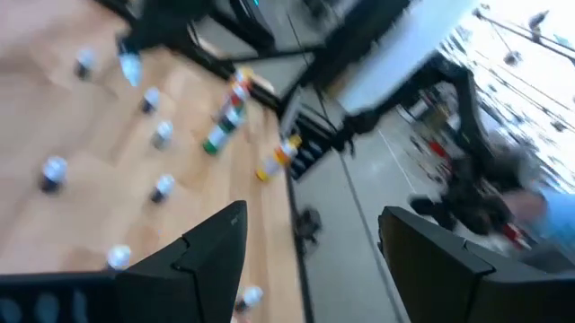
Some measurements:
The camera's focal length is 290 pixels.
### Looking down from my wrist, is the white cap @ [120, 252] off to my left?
Yes.

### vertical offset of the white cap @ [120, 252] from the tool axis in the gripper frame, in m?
Down by 0.123 m.

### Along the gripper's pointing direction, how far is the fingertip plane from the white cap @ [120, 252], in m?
Approximately 0.140 m.

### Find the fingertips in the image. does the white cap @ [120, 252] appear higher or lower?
Lower.

